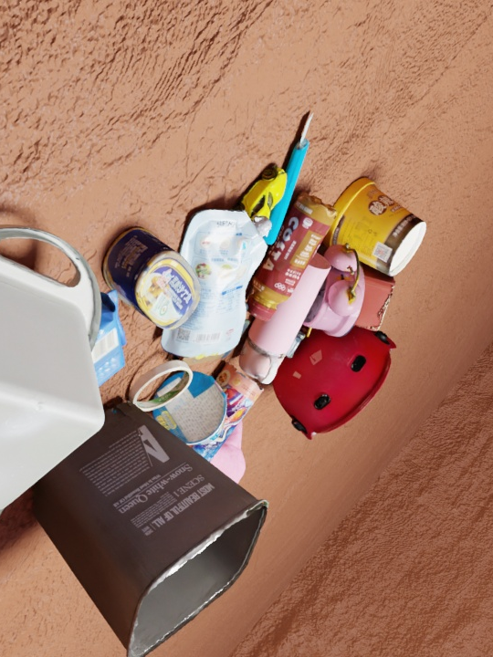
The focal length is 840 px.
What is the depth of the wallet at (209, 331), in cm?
109.5
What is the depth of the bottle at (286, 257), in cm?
111.4
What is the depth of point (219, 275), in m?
0.957
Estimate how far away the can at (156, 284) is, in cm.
87.6
